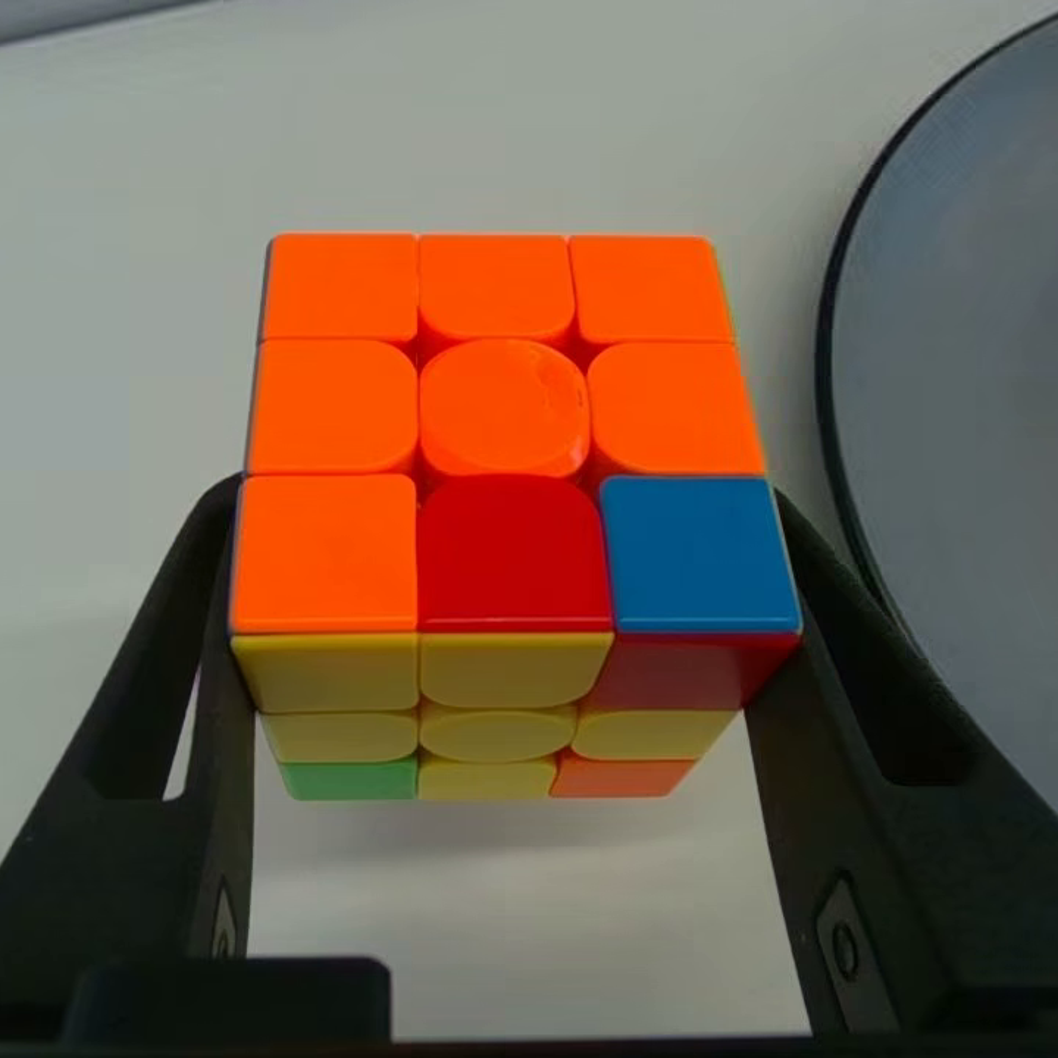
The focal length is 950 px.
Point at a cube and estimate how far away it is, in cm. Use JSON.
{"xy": [519, 614], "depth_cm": 9.8}
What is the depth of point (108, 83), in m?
0.271
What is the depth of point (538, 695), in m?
0.110
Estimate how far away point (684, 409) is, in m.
0.112
